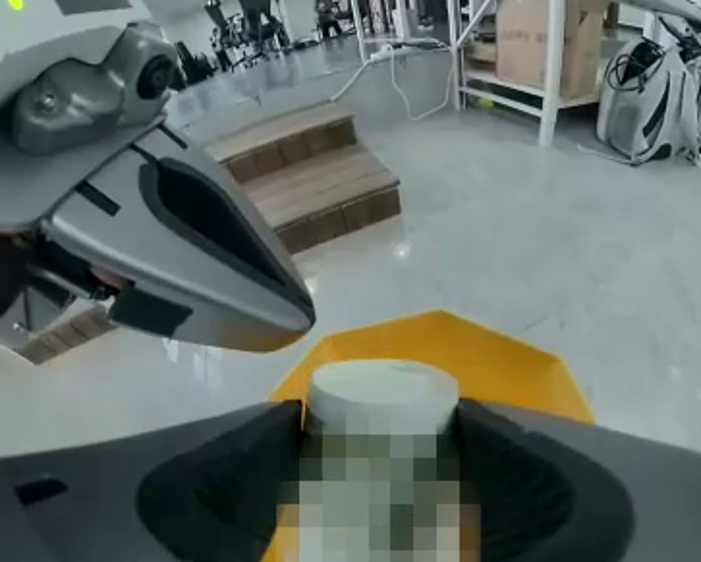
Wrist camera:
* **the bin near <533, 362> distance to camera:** 0.18 m
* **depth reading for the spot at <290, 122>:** 0.98 m
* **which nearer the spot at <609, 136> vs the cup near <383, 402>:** The cup near <383, 402>
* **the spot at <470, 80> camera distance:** 1.18 m
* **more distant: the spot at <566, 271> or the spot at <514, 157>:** The spot at <514, 157>
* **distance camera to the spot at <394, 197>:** 0.76 m
